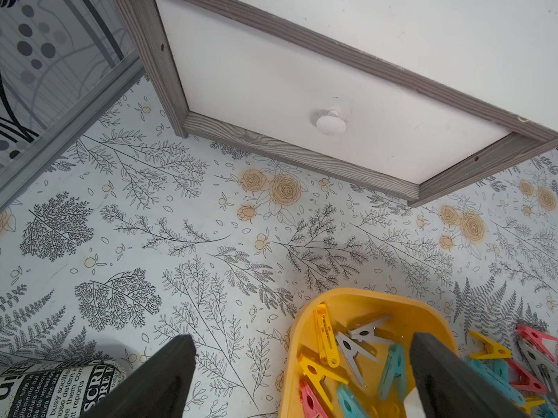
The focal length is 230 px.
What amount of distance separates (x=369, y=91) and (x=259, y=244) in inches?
7.07

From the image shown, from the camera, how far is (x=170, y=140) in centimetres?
28.5

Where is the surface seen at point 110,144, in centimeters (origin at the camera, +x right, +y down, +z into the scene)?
(-18.2, -6.6, 27.5)

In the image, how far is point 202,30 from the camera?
0.17m

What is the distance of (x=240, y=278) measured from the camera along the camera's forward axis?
26.0 centimetres

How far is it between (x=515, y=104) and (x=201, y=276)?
290mm

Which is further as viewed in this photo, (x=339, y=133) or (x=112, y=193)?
(x=112, y=193)

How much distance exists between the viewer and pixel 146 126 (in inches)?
11.23

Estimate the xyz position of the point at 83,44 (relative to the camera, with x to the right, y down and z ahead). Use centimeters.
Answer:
(-23.0, -18.4, 30.3)

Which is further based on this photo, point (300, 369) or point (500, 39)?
point (300, 369)

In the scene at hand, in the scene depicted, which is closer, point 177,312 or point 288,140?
point 177,312

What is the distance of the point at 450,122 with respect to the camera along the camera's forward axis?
188 millimetres

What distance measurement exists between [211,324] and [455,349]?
24.6 cm

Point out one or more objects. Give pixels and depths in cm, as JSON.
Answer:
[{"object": "newspaper-print roll", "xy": [32, 387], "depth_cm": 19.3}]

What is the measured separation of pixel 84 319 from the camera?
0.23m

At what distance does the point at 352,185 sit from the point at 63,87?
373 millimetres

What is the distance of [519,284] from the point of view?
305mm

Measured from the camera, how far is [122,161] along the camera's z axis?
273 millimetres
